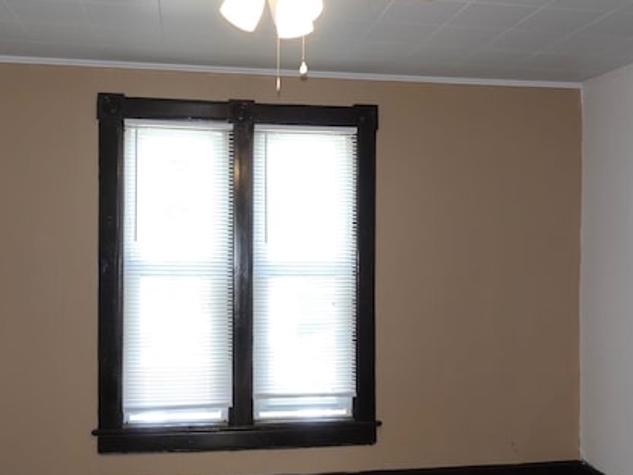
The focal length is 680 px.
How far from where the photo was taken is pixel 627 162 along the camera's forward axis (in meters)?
3.87

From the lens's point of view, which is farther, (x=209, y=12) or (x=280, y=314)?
(x=280, y=314)

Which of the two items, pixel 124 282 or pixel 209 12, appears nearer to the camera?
pixel 209 12

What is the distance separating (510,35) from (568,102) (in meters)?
1.16

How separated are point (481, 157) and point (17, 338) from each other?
115 inches

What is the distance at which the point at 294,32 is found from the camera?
2.10m

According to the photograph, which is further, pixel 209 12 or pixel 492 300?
pixel 492 300

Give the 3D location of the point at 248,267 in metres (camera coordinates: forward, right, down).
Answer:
(3.91, -0.39, 0.17)

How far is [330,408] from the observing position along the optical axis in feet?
13.3

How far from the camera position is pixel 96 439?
3762 mm

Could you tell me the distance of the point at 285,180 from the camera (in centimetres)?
399

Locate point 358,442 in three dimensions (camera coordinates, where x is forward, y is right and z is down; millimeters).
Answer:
(4007, 250, 1223)

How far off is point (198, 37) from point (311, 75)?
865 millimetres

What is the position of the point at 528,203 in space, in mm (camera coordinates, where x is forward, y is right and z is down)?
(4256, 1327, -213)

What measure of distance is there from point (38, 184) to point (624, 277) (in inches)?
132

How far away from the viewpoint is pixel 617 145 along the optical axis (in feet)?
13.0

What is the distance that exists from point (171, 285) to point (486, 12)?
2191 mm

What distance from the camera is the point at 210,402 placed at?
388cm

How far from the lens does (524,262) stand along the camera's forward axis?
4240mm

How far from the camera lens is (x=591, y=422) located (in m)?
4.16

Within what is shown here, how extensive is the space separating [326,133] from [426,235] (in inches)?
34.2
